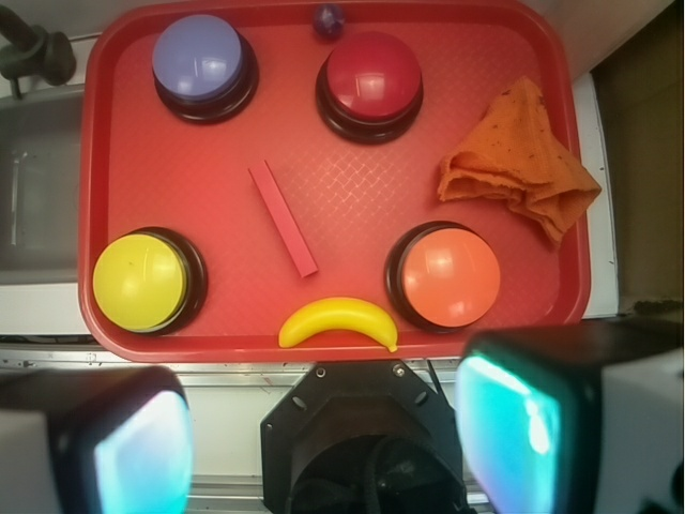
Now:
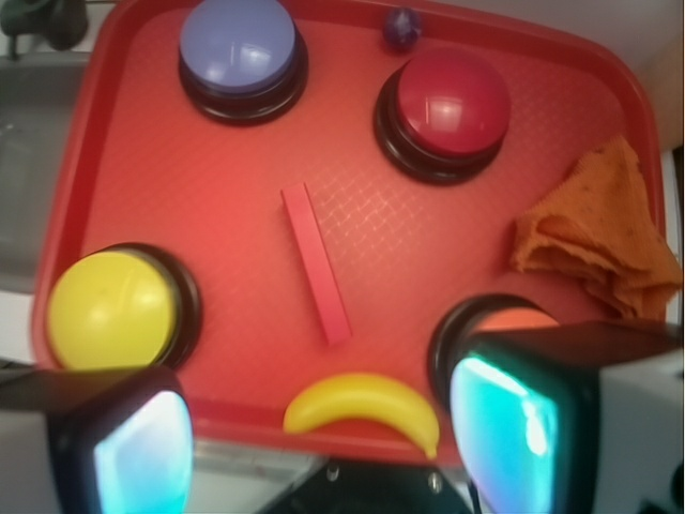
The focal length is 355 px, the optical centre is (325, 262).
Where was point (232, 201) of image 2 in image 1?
[215, 184]
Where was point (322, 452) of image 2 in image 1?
[310, 359]
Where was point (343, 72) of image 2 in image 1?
[286, 65]
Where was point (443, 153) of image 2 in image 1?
[370, 118]
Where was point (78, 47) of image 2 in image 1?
[71, 81]
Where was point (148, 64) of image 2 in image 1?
[131, 86]
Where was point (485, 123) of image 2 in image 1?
[399, 89]
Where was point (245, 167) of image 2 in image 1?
[221, 155]
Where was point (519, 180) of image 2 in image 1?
[442, 129]
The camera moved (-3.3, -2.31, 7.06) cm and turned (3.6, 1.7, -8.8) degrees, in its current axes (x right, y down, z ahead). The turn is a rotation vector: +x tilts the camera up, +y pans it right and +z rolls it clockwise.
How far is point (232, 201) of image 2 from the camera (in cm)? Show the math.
In image 1: (215, 184)
Lens distortion: small
With the camera's turn undone = (215, 184) rotated by (-3.6, -1.7, 8.8) degrees = (216, 190)
Disparity in x = 216 − 232 = -16 px
Pixels from centre = 216 − 325 = -109 px
Depth = (focal length × move right − pixels from centre × move ahead) ÷ disparity = (355 × (-3.3) − (-109) × 7.06) ÷ (-16) = (-1171.5 − (-769.54)) ÷ (-16) = -401.96 ÷ (-16) = 25.1 cm
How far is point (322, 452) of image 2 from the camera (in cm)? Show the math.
In image 1: (310, 359)
Lens distortion: small
With the camera's turn undone = (310, 359) rotated by (-3.6, -1.7, 8.8) degrees = (282, 379)
Disparity in y = 379 − 452 = -73 px
Pixels from centre = 379 − 262 = 117 px
Depth = (focal length × move down − pixels from centre × move ahead) ÷ disparity = (355 × (-2.31) − 117 × 7.06) ÷ (-73) = (-820.05 − 826.02) ÷ (-73) = -1646.07 ÷ (-73) = 22.5 cm
